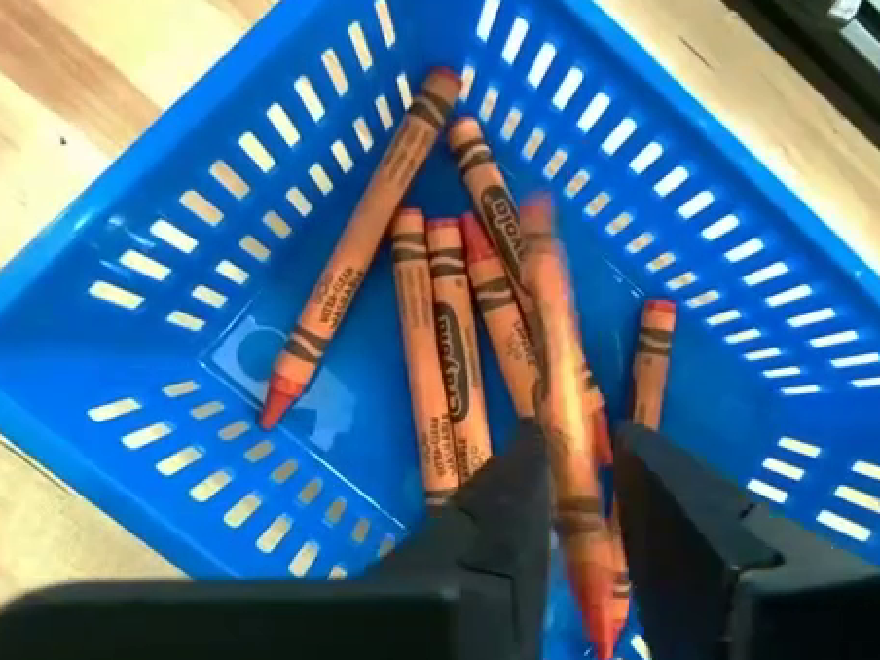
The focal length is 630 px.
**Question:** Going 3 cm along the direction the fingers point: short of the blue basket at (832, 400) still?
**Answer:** yep

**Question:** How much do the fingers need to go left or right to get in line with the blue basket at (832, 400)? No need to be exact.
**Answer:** right by 6 cm

